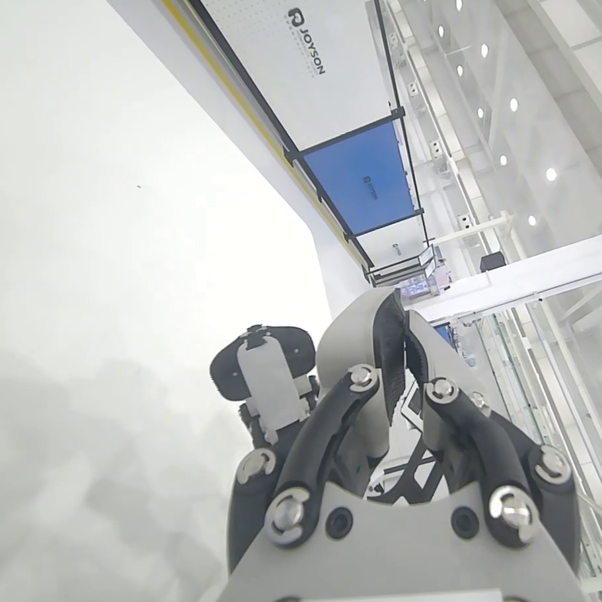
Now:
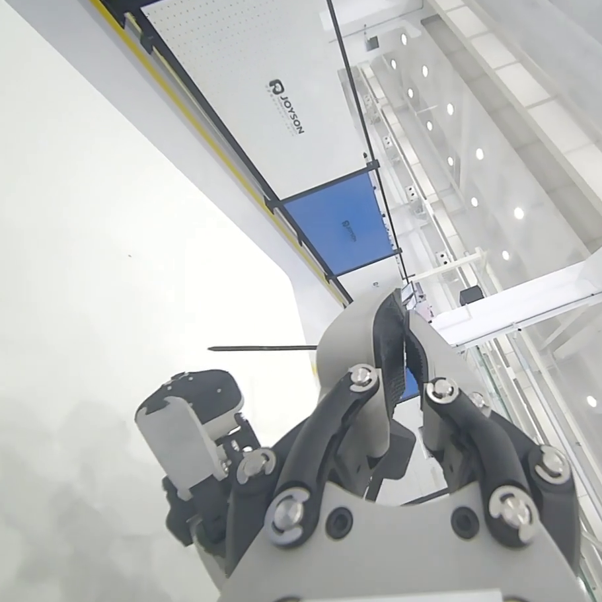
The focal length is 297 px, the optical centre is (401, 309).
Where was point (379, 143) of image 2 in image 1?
[404, 90]
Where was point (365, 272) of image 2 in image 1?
[385, 232]
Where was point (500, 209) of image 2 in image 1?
[531, 169]
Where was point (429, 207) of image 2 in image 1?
[454, 166]
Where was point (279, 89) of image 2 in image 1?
[298, 20]
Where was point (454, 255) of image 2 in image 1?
[477, 219]
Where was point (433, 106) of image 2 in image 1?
[465, 47]
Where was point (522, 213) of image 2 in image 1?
[555, 174]
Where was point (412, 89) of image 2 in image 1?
[443, 26]
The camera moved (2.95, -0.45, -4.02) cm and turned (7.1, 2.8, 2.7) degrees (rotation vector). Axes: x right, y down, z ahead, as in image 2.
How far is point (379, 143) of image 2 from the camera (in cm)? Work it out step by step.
Same point in image 1: (404, 90)
Lens distortion: small
With the camera's turn undone = (404, 90) rotated by (-7.1, -2.8, -2.7) degrees = (381, 142)
Parallax in x = 381 - 379 = 2 px, too small to triangulate
Depth by eye ≈ 536.5 cm
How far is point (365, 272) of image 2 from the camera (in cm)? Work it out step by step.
Same point in image 1: (385, 232)
Lens distortion: small
With the camera's turn undone = (385, 232) rotated by (-7.1, -2.8, -2.7) degrees = (368, 271)
Parallax in x = 368 - 365 = 3 px, too small to triangulate
Depth by eye ≈ 401.6 cm
